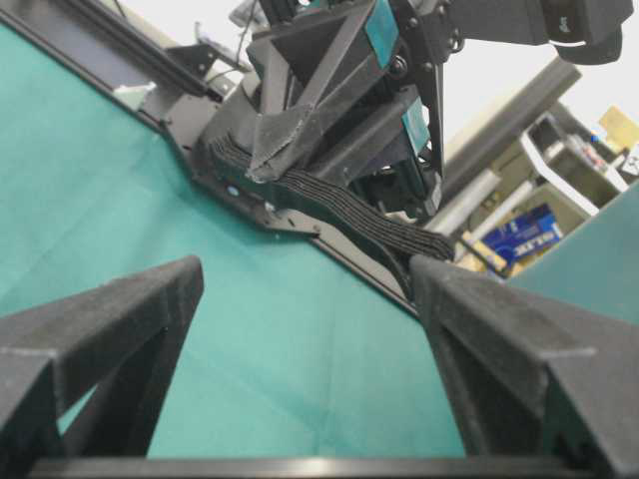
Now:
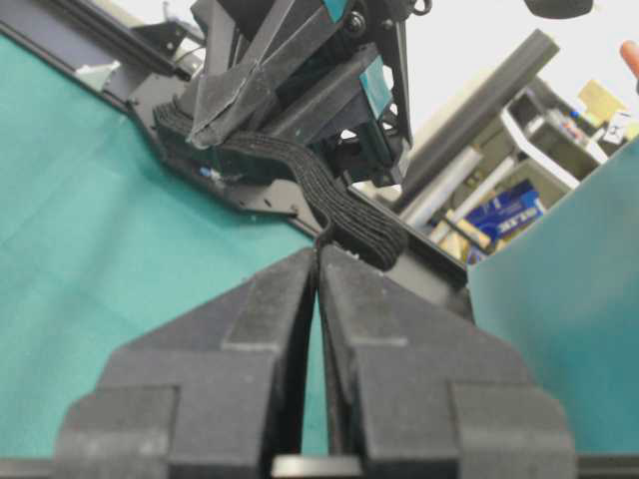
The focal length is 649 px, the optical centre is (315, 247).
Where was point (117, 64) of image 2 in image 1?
[153, 85]
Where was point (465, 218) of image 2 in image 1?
[482, 240]
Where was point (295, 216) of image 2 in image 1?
[316, 235]
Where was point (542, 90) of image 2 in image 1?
[563, 115]
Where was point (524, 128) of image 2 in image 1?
[544, 152]
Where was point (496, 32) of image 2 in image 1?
[518, 57]
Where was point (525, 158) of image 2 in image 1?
[544, 182]
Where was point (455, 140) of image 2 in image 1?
[474, 162]
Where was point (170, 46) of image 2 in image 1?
[202, 67]
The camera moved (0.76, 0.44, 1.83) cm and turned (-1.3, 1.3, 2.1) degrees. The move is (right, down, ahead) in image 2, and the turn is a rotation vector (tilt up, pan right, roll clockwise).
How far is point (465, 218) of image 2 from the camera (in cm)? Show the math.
Same point in image 1: (482, 240)
Lens distortion: small
Corrected for the turn = (482, 240) rotated by (1.3, -1.3, -2.1) degrees = (466, 220)
Disparity in y = 220 − 218 = 2 px, too small to triangulate
Depth by eye ≈ 281.4 cm
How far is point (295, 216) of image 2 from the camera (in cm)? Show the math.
Same point in image 1: (316, 235)
Lens distortion: small
Corrected for the turn = (316, 235) rotated by (1.3, -1.3, -2.1) degrees = (301, 221)
Disparity in x = 301 − 295 = 6 px, too small to triangulate
Depth by eye ≈ 67.6 cm
